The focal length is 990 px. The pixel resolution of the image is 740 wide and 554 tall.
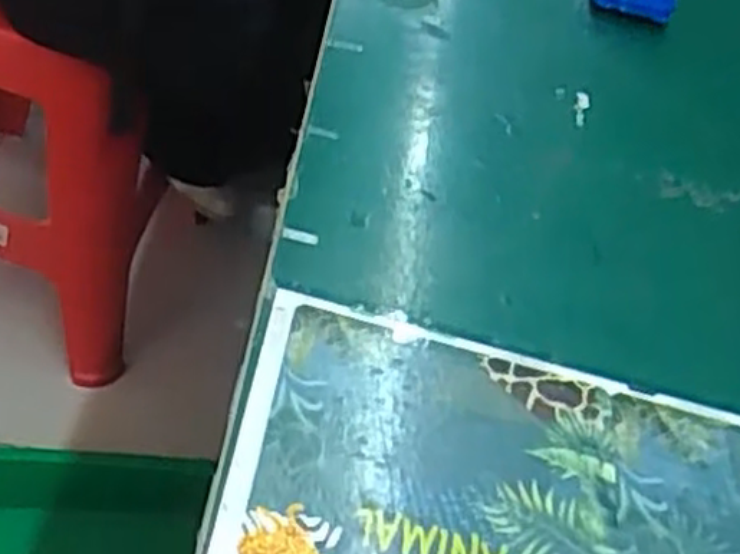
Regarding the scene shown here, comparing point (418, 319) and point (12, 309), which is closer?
point (418, 319)

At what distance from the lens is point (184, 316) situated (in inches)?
57.52

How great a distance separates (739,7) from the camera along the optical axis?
72.5 centimetres

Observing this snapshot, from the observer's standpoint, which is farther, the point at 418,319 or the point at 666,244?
the point at 666,244

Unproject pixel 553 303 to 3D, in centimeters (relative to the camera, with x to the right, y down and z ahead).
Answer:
(8.5, 1.1, 50.4)

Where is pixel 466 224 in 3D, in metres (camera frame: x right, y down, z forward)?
(0.047, -0.028, 0.525)

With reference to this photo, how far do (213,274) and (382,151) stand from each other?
3.162ft

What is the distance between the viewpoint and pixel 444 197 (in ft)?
1.76

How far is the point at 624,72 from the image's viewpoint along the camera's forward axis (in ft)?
2.16

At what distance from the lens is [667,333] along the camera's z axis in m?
0.51

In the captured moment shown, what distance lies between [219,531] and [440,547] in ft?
0.28

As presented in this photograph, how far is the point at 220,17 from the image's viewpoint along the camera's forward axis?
3.788 ft

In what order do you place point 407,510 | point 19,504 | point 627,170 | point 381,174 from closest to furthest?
point 407,510, point 381,174, point 627,170, point 19,504

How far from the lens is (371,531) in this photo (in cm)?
40.2

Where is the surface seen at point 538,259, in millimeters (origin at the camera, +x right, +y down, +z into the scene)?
(81, -10, 522)

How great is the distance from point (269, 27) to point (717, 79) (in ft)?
1.80

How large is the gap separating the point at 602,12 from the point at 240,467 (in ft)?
1.44

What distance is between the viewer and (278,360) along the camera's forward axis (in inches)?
17.52

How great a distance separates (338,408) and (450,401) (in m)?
0.05

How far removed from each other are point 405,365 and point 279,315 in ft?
0.20

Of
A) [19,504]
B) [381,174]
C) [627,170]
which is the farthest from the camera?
[19,504]

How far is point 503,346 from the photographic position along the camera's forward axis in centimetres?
47.9

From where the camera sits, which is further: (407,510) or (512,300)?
(512,300)
